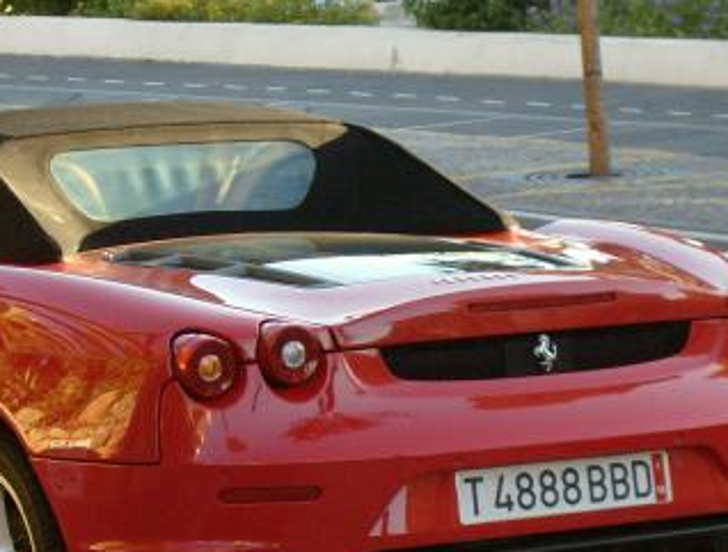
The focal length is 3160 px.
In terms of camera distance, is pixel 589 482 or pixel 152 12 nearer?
pixel 589 482

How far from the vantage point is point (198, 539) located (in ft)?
19.6

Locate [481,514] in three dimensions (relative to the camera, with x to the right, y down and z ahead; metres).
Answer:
(0.23, 0.46, 6.12)

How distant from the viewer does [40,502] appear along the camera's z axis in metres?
6.16

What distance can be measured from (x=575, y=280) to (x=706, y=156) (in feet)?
44.5

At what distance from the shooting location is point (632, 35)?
90.6ft

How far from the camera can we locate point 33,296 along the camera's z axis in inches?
252

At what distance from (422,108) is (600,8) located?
4.81 m

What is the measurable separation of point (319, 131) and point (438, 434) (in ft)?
5.30

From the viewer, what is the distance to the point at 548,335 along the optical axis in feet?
20.6

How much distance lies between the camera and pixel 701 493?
640 cm

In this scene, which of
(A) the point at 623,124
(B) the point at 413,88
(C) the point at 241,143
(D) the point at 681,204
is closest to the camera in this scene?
(C) the point at 241,143

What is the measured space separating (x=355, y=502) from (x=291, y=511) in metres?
0.13

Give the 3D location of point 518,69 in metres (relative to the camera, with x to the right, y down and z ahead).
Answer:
(1.34, -1.79, 27.61)

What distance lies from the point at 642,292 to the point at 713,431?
0.32 m

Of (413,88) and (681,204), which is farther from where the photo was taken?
(413,88)

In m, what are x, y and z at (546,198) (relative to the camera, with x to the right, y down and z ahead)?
(1.01, -0.43, 17.66)

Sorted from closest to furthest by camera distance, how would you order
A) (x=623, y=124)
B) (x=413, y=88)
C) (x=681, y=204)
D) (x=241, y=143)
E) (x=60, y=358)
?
(x=60, y=358) < (x=241, y=143) < (x=681, y=204) < (x=623, y=124) < (x=413, y=88)

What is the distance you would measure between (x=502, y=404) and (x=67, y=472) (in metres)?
0.85

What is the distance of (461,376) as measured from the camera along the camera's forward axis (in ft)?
20.3

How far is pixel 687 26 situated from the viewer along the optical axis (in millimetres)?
27527

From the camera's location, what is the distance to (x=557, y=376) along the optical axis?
20.5ft
